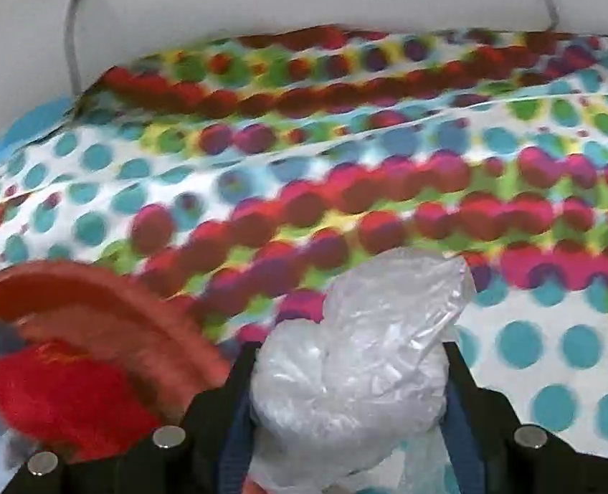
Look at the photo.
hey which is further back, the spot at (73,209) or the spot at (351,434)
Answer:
The spot at (73,209).
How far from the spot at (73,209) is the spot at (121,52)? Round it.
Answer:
~14 cm.
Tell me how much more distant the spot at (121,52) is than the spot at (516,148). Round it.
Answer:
~7 cm.
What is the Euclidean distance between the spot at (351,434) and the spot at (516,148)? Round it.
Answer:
~23 cm.
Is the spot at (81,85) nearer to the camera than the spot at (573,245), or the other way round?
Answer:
The spot at (573,245).
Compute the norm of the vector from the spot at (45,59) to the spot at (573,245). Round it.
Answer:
~43 cm.
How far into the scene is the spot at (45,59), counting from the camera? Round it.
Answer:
~31 cm.
